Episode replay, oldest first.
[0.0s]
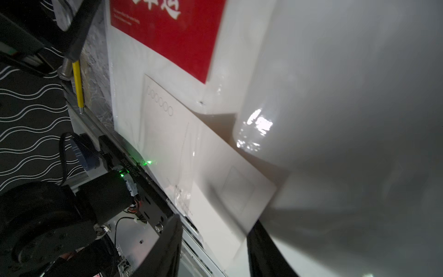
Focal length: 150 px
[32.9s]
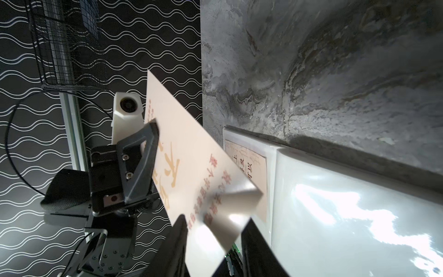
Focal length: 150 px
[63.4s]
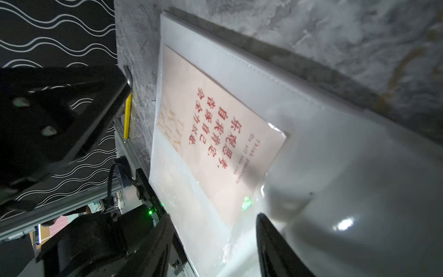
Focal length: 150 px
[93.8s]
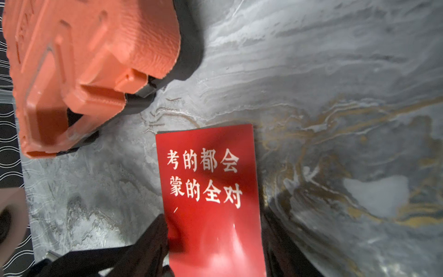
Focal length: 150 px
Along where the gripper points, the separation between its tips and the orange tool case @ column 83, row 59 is 3.1 centimeters.
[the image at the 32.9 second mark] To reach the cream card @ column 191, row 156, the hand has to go left.
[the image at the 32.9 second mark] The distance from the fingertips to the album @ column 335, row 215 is 10.5 centimeters.
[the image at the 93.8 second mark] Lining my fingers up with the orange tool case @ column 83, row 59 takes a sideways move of 7.4 centimeters left.
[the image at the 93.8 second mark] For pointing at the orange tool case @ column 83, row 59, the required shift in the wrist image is up.
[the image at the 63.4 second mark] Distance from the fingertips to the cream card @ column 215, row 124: 6.4 centimeters.
